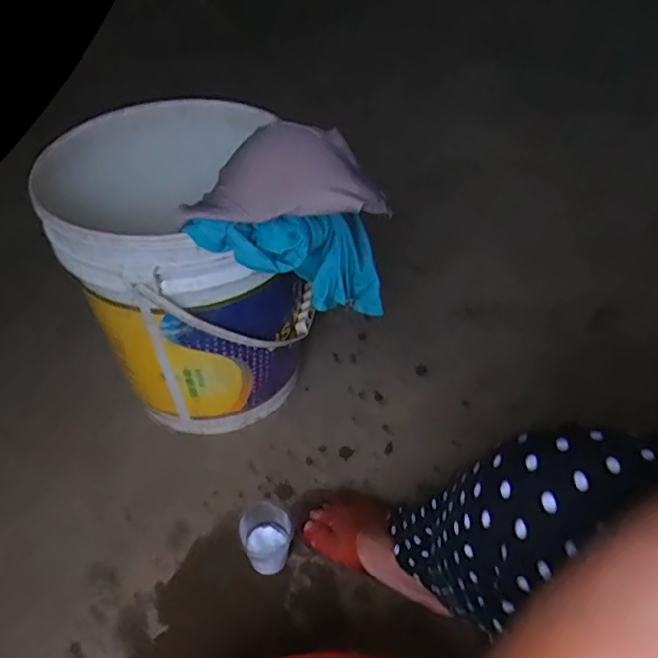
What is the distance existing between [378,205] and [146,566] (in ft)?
1.631

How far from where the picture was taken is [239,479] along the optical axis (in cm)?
79.5

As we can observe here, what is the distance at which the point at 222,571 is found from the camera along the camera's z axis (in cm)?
69.9

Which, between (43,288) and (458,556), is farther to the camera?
(43,288)

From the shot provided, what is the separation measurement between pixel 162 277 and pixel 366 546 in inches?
14.44

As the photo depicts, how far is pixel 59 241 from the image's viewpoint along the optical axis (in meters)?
0.620

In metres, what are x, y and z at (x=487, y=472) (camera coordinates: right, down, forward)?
(0.089, 0.081, 0.336)

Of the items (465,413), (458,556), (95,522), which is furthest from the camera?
(465,413)

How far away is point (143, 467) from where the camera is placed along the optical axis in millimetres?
799

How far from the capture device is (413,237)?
105.3 centimetres

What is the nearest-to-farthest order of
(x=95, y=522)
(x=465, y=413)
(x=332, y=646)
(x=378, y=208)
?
(x=378, y=208) < (x=332, y=646) < (x=95, y=522) < (x=465, y=413)

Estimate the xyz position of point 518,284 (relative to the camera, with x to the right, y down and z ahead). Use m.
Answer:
(0.331, -0.077, 1.039)

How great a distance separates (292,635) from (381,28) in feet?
2.594

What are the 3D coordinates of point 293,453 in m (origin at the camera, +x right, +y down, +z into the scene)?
(-0.049, 0.173, 0.824)

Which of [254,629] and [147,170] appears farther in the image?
[147,170]

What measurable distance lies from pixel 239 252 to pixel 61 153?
293 millimetres

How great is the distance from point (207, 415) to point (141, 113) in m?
0.394

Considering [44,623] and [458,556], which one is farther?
[44,623]

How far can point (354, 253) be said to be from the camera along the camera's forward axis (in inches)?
24.75

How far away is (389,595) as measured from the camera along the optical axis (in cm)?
67.8

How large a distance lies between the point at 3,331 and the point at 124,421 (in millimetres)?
233

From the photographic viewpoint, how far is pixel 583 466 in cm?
29.6

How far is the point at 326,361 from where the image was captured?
929mm
